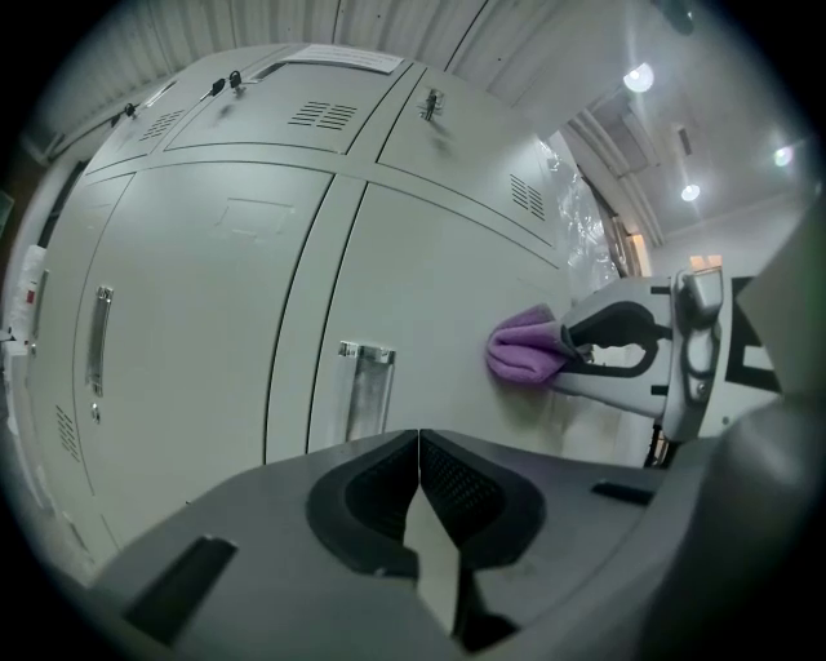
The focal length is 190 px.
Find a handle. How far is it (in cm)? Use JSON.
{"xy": [364, 387], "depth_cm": 13.8}
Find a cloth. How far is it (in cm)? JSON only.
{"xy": [523, 349], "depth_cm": 13.9}
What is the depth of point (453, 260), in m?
0.173
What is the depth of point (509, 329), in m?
0.150
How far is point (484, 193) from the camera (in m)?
0.198
